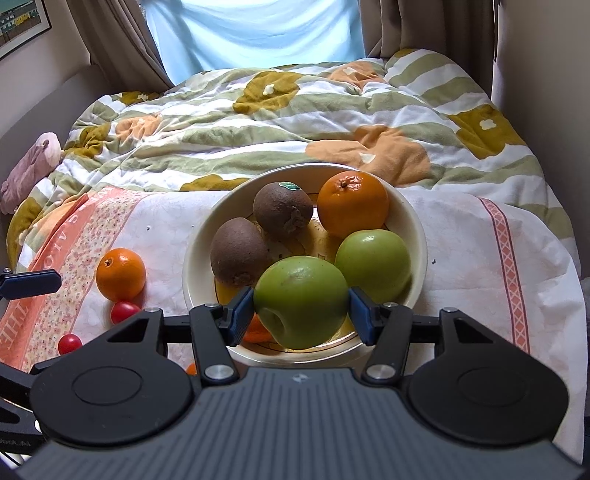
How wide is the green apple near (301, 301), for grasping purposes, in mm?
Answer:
Roughly 44 mm.
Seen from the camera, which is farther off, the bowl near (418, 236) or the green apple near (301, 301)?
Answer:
I think the bowl.
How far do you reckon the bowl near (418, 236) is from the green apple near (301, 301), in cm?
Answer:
approx 12.2 cm
